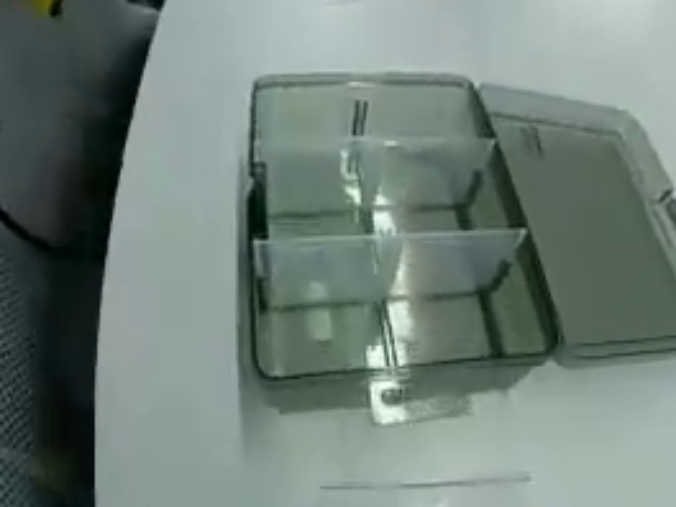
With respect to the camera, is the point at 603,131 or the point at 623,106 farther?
the point at 623,106

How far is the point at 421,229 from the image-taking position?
279mm

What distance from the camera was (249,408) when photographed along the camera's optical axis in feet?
0.733

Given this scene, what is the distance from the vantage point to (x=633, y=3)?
0.461 m

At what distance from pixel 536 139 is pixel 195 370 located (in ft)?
0.712

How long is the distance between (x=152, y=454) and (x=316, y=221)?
0.139 m

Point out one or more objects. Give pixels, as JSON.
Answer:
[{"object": "clear box", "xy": [413, 247]}]

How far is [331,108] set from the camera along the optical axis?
28.9 cm

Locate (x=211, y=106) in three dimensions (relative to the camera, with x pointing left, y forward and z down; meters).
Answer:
(0.080, 0.324, -0.092)

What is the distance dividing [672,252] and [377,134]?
18.0 cm

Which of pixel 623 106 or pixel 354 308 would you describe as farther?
pixel 623 106

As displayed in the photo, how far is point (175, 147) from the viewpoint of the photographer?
0.303 metres

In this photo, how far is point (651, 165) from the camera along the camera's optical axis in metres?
0.287

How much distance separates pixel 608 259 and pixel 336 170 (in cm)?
14.3

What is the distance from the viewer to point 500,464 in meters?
0.212

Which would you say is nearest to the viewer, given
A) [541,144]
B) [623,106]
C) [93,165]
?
[541,144]

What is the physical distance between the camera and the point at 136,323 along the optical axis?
24.2cm

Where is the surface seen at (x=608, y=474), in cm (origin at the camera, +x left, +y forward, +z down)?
(-12.1, 20.9, 10.0)
